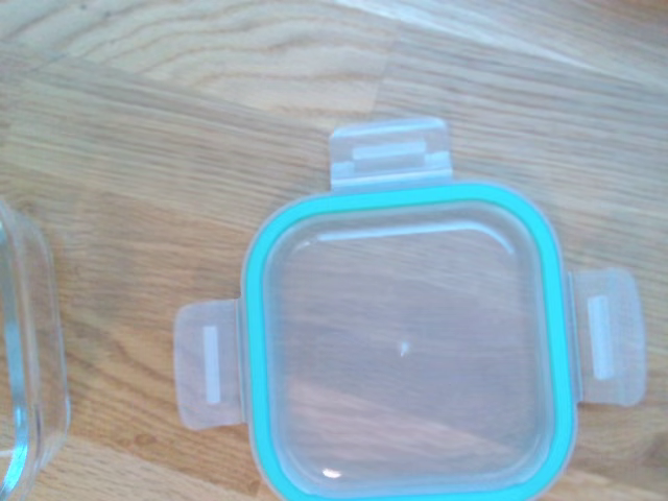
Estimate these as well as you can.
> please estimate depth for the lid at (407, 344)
Around 25.4 centimetres.
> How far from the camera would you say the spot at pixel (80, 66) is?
Around 27.1 centimetres.
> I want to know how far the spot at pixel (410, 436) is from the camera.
Around 25.3 centimetres.
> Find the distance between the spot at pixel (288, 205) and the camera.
Around 25.4 centimetres.
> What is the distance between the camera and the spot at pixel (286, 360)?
Around 25.7 centimetres.
